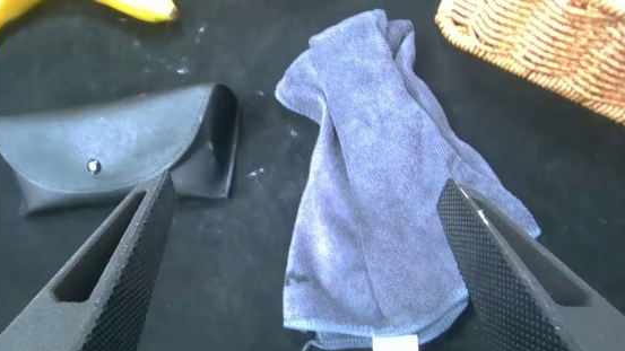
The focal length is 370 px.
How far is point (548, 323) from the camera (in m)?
0.074
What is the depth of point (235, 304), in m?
0.226
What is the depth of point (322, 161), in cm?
20.6
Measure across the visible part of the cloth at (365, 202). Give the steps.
Actual size ≈ 17.2 cm
Edge pixels: (285, 74), (444, 328)
Size in pixels = √((444 − 285)² + (328 − 74)²) = 300 px
